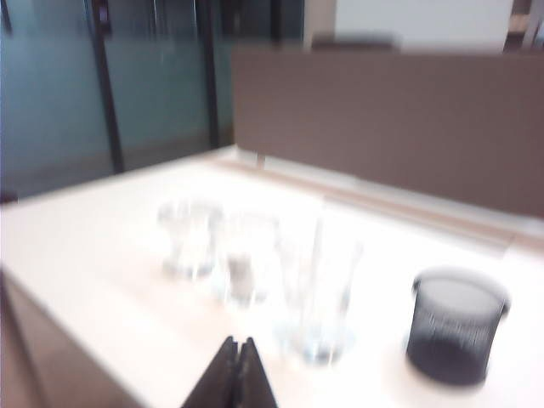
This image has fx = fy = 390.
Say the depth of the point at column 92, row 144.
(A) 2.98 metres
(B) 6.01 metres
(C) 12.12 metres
(A) 2.98 metres
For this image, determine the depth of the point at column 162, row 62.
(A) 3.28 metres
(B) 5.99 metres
(A) 3.28 metres
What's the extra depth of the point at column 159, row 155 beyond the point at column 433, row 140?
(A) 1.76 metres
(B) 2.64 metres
(B) 2.64 metres
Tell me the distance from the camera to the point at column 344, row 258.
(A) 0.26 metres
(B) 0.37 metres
(B) 0.37 metres
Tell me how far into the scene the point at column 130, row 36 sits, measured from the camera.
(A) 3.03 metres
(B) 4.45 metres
(A) 3.03 metres
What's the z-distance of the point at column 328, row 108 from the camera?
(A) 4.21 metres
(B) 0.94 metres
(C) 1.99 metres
(B) 0.94 metres
